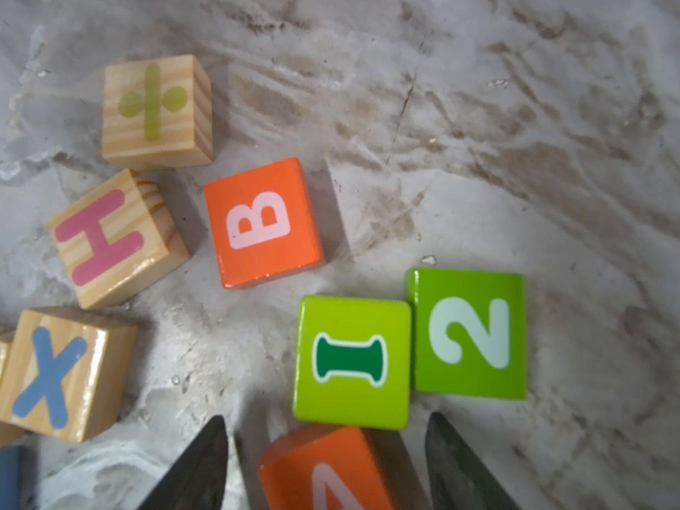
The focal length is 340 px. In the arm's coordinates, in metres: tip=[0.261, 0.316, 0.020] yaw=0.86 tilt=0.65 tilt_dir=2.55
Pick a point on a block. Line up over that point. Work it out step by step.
Block: pixel (332, 488)
Spot straight below the gripper: (328, 432)
Gap right in the picture ≈ 0.002 m
Gap up in the picture ≈ -0.009 m
Picture right, in the arm's axes = (cos(yaw), sin(yaw)) = (cos(0.86), sin(0.86)) = (0.652, 0.758)
Picture up, in the arm's axes = (-sin(yaw), cos(yaw)) = (-0.758, 0.652)
Move = gap right × picture right + gap up × picture up = 0.002 × (0.652, 0.758) + (-0.009) × (-0.758, 0.652) = (0.008, -0.004) m
Target = tip + move = (0.261, 0.316) + (0.008, -0.004) = (0.269, 0.312) m
Distance to move = √(0.008² + (-0.004)²) = 0.009 m
Lined up before moving (within 0.02 m)? 0.009 < 0.02, so yes
